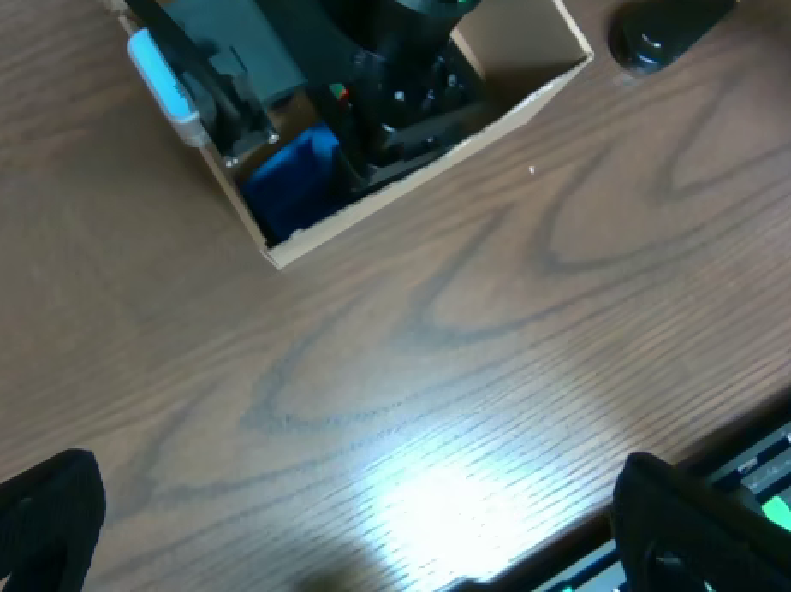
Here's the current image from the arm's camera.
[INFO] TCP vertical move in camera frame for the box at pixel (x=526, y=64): up
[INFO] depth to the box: 33 centimetres
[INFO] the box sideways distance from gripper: 10 centimetres right
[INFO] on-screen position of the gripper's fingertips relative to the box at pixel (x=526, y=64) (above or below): below
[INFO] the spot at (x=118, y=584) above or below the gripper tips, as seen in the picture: below
